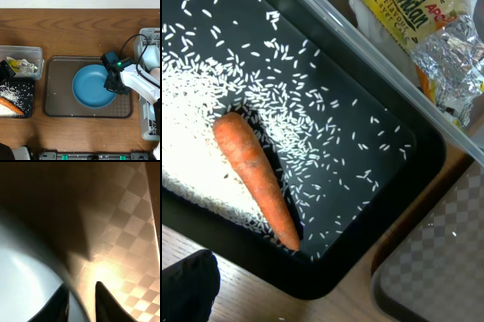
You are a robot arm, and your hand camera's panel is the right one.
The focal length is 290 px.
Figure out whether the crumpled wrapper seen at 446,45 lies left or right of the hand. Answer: Right.
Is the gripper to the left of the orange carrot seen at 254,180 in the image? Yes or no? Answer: No.
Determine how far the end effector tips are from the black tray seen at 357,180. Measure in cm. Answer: 17.9 cm.
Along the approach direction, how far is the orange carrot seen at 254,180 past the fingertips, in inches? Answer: 5.2 in.
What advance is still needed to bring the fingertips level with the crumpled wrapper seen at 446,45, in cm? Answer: 16.1 cm.
